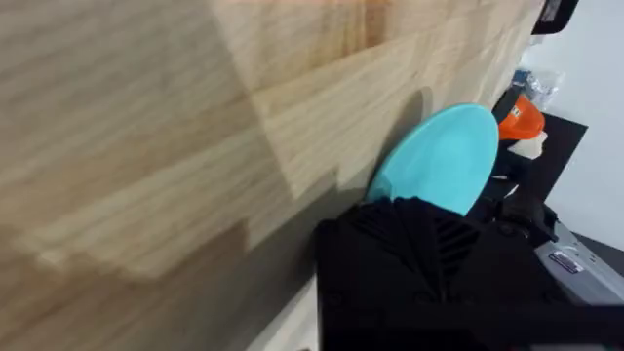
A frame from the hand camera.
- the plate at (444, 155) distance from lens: 20.6 cm
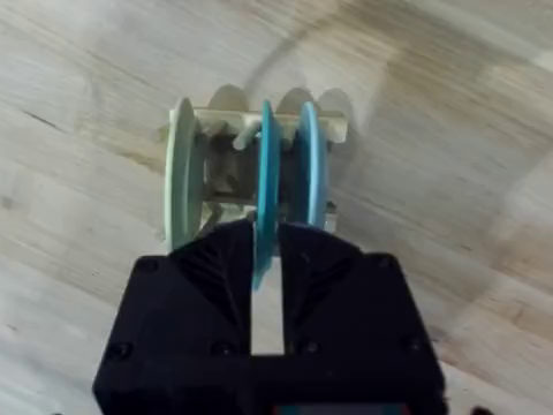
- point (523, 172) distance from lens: 30.0 cm
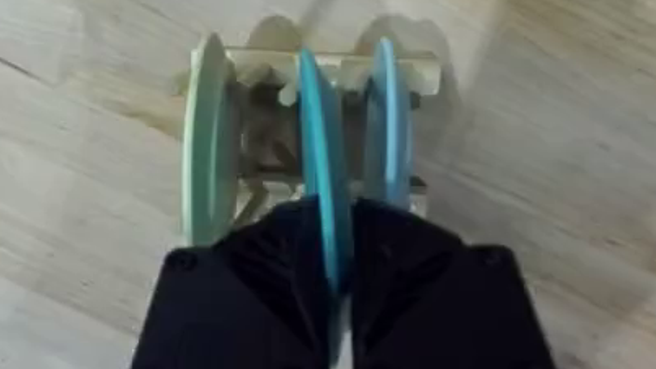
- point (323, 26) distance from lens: 30.5 cm
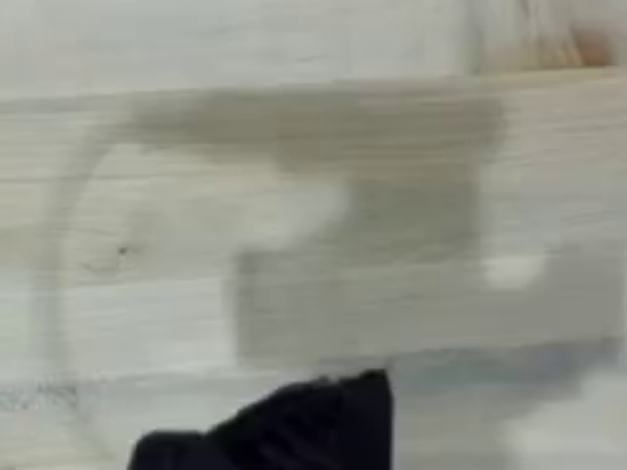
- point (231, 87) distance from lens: 46.4 cm
